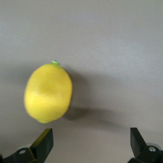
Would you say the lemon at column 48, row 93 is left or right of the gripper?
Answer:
left
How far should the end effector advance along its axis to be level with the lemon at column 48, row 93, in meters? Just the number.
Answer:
0.008
